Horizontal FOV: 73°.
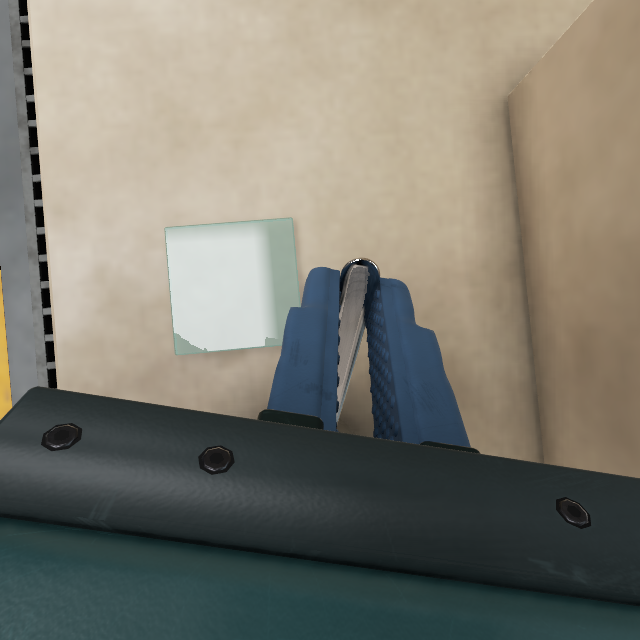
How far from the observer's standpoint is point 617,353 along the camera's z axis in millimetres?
230

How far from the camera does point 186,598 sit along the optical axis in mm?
43

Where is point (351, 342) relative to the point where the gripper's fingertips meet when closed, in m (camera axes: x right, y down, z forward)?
(0.000, 0.016, 0.006)

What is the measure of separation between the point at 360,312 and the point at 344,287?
12 mm

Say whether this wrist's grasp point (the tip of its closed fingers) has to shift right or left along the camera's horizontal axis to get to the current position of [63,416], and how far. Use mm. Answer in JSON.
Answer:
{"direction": "left", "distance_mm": 48}

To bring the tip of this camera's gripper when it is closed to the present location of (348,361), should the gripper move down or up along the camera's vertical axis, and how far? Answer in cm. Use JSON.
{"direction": "down", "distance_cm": 2.3}

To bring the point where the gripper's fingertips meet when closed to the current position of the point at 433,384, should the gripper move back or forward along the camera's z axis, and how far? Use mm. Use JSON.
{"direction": "back", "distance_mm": 52}

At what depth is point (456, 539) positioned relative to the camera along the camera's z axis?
54mm

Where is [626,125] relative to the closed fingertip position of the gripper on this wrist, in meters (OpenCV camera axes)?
(0.138, -0.087, 0.059)

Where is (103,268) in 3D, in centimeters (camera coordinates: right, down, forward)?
(-15.2, -3.6, 30.3)

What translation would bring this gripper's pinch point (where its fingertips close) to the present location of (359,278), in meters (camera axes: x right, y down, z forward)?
(0.001, -0.006, -0.010)

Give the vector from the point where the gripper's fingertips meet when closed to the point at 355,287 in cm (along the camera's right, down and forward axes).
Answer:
(0.0, -0.3, -0.8)

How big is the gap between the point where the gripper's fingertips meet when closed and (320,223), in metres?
0.171

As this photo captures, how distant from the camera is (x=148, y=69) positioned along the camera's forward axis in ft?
1.010

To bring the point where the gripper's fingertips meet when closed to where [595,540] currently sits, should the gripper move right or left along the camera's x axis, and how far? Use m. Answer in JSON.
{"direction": "right", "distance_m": 0.025}

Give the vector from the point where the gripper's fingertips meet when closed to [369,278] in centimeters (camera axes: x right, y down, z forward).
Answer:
(0.4, -0.6, -1.1)

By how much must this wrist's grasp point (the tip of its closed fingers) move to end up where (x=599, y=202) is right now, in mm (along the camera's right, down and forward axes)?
(139, -56, 82)

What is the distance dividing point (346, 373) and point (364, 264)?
0.046m

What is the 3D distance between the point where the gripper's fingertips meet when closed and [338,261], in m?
0.163
